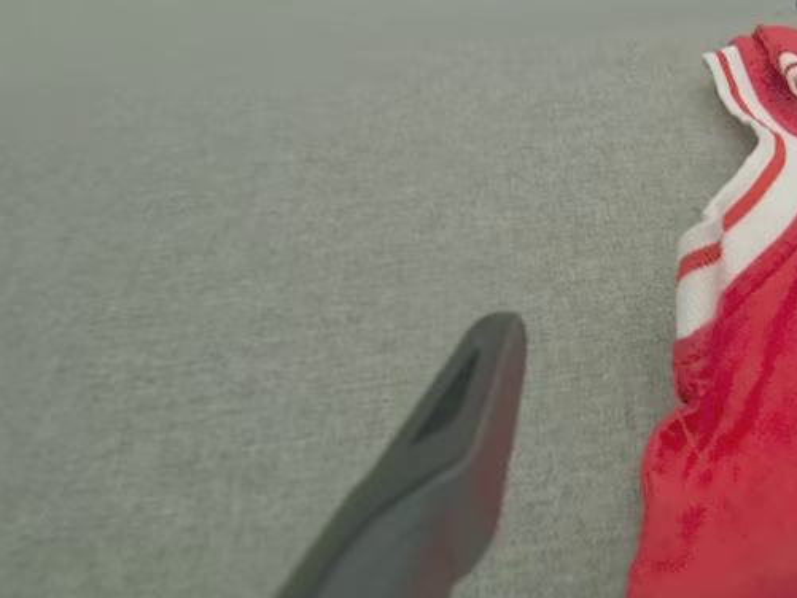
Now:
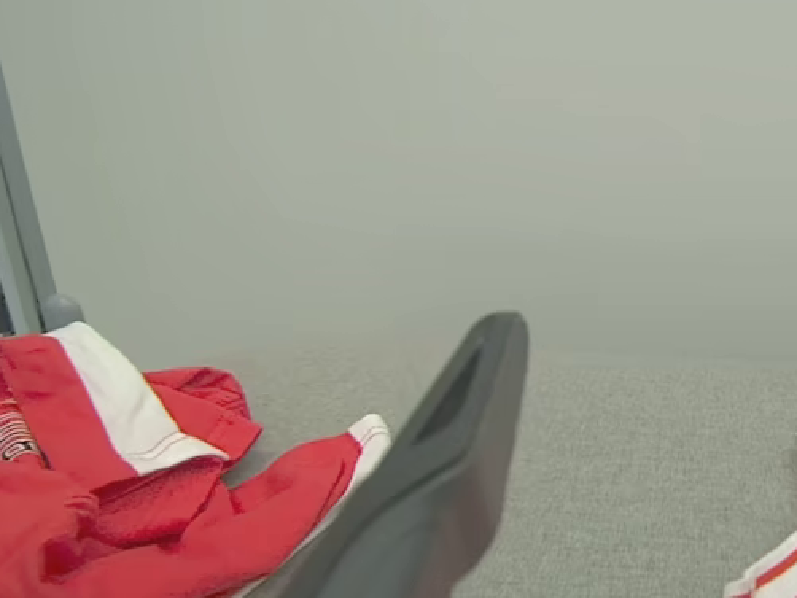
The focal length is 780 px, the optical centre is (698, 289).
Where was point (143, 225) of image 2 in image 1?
out of view
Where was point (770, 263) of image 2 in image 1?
out of view
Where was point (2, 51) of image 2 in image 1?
out of view
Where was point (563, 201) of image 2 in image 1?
out of view
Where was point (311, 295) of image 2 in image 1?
out of view
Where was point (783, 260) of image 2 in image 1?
out of view
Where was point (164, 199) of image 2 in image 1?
out of view
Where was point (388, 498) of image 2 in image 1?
on the gripper
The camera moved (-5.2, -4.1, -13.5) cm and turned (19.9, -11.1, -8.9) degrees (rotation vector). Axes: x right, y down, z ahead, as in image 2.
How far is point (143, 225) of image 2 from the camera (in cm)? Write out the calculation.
Same point in image 1: out of view, so can't triangulate
Depth by eye ≈ 77.8 cm
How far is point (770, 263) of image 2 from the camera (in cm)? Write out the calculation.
Same point in image 1: out of view, so can't triangulate
Depth by eye ≈ 74.9 cm
